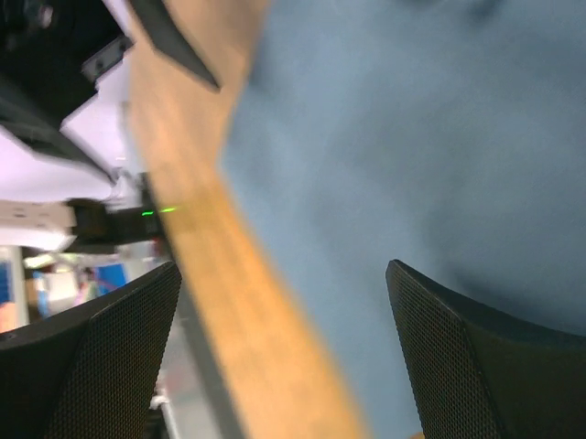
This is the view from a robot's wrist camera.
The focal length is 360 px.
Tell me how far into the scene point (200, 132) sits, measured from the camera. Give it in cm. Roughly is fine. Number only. 38
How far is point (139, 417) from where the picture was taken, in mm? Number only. 112
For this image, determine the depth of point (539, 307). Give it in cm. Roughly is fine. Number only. 13
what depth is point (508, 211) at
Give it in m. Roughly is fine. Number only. 0.13
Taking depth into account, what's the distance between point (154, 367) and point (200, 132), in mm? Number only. 300
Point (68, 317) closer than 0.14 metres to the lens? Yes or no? Yes
